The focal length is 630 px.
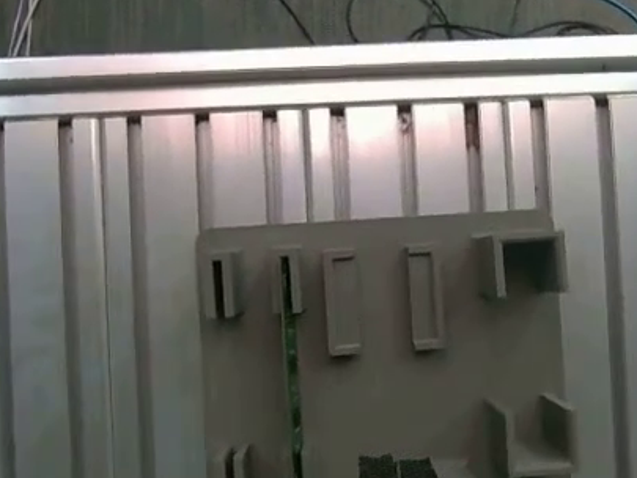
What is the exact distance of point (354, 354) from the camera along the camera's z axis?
1.165ft

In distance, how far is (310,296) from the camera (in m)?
0.356

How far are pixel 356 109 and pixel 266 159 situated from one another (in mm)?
61

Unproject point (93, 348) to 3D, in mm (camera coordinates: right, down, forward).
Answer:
(-129, 63, 366)

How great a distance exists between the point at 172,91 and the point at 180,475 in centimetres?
22.3

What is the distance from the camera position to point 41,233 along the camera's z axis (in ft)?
1.212

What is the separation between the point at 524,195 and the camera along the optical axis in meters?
0.364

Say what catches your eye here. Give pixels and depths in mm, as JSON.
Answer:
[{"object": "grey holder tray", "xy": [373, 409], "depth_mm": 354}]

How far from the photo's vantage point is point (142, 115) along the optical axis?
14.79 inches

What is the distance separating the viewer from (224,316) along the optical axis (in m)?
0.358

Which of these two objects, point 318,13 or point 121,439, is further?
point 318,13

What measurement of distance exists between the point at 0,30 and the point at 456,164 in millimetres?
1179

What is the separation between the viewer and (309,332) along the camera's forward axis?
0.356m

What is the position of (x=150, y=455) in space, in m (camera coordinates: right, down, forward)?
(-0.097, 0.125, 0.363)

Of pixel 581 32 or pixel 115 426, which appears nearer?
pixel 115 426

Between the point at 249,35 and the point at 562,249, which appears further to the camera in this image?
the point at 249,35

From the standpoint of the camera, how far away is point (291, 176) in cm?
36.8

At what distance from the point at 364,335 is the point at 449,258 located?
2.59 inches
